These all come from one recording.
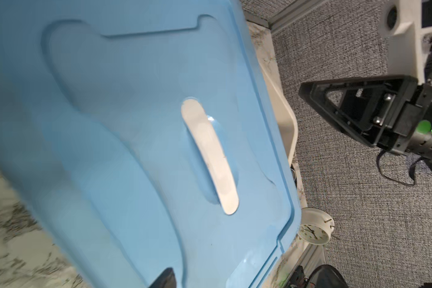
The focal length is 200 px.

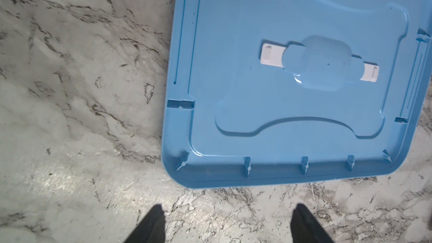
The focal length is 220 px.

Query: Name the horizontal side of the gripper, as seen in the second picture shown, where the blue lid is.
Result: right
